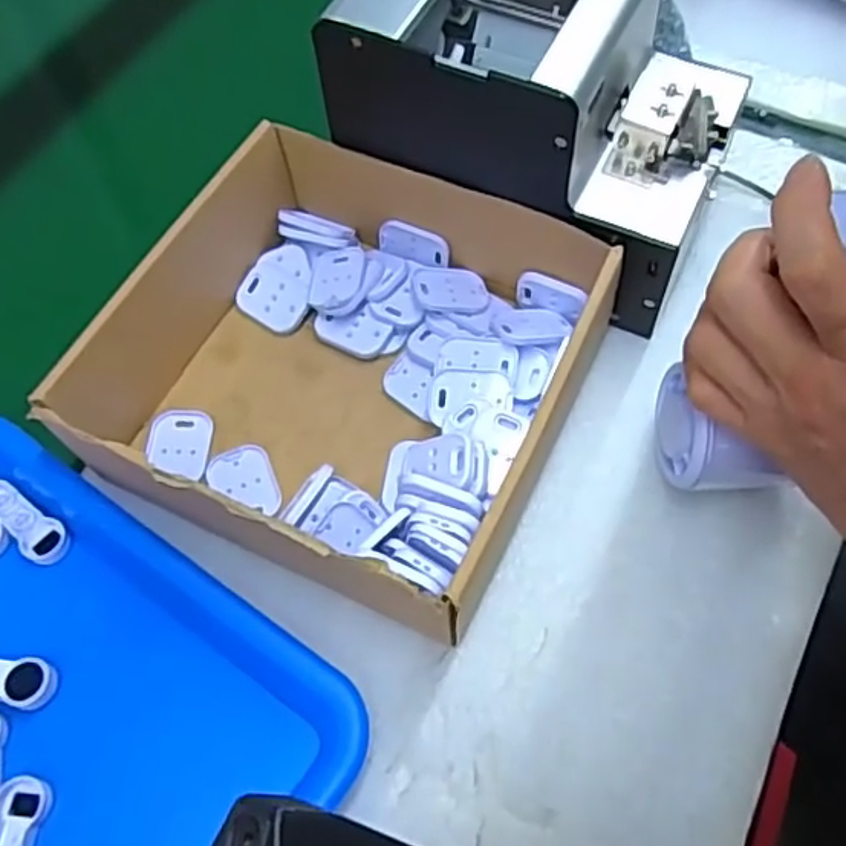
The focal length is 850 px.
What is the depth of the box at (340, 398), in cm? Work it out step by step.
Endpoints: (113, 294), (531, 495)
Real size: about 22.3 cm
Size in the image = sqrt((531 - 113)^2 + (495 - 294)^2) = 464 px
Distance = focal length * real size / size in the image = 850 * 22.3 / 464 = 40.9 cm
